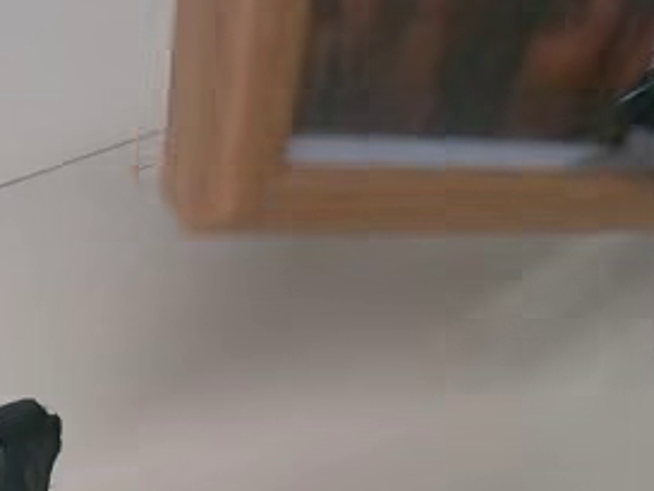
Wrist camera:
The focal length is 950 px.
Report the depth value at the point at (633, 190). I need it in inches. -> 8.0 inches
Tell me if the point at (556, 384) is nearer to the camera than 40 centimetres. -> Yes
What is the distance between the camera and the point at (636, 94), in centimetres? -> 19.3 centimetres
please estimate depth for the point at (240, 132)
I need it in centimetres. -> 16.5 centimetres
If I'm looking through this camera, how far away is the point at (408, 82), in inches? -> 7.0 inches
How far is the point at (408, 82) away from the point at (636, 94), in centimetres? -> 4.8 centimetres
